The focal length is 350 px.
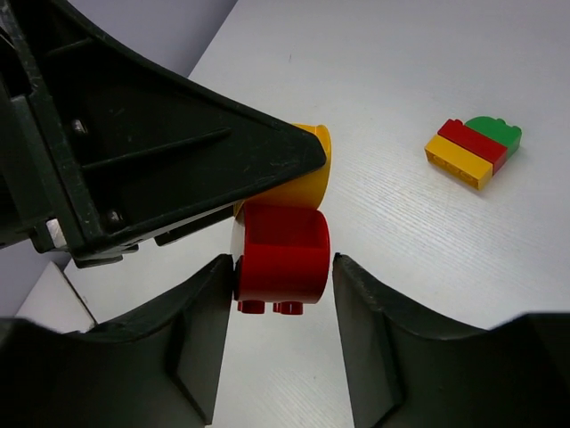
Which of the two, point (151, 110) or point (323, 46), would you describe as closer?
point (151, 110)

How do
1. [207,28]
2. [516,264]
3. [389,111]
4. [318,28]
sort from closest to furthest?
[516,264] → [389,111] → [318,28] → [207,28]

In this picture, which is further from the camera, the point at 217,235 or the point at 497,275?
the point at 217,235

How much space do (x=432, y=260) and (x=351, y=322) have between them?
0.28 meters

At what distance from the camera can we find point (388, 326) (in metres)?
0.07

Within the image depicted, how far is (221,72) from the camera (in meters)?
0.60

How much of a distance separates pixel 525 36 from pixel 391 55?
143 mm

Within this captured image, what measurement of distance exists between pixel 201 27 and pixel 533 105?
567 mm

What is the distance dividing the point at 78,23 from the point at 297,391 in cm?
37.0

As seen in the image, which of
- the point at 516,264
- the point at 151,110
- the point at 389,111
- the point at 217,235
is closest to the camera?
the point at 151,110

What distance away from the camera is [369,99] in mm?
443

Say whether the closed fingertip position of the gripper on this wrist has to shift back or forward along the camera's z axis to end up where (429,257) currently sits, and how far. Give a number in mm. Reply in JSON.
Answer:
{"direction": "forward", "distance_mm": 203}

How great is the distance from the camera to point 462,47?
15.99 inches

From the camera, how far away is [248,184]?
122 mm

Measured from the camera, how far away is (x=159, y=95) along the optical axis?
11.7 centimetres

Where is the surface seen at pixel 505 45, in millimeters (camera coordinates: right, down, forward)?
(247, -184, 383)

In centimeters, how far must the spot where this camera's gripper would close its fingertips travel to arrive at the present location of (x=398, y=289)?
24.6

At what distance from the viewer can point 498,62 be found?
38.1 centimetres

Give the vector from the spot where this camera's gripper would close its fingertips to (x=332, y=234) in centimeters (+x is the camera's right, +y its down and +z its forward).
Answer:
(5.9, 0.4, 26.0)

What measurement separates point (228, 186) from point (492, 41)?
0.42 meters

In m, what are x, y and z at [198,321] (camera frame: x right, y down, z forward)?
(-0.022, 0.029, 0.093)

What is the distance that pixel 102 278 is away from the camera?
0.57 metres

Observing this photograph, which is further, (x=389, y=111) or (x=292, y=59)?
(x=292, y=59)

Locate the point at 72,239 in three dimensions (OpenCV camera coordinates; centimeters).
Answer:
(-5.9, 0.7, 9.7)

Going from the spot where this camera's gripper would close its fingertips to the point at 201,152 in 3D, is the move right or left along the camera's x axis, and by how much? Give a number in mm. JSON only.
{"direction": "left", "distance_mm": 27}

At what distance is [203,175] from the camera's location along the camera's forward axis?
119mm

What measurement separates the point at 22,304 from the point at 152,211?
2.360 ft
